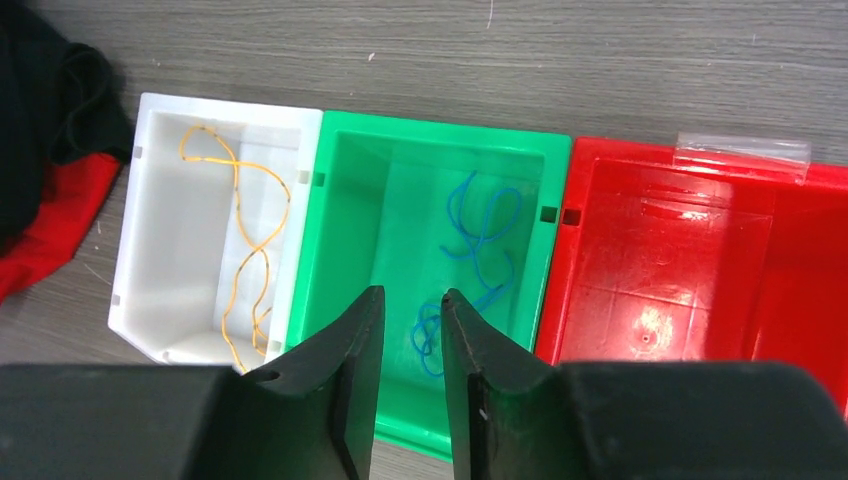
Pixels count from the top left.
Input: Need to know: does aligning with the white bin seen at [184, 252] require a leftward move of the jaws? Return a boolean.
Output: true
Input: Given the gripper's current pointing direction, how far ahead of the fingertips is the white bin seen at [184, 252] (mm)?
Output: approx. 100 mm
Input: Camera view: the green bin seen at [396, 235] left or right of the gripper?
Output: left
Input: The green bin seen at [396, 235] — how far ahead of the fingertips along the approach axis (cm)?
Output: approx. 10.6 cm
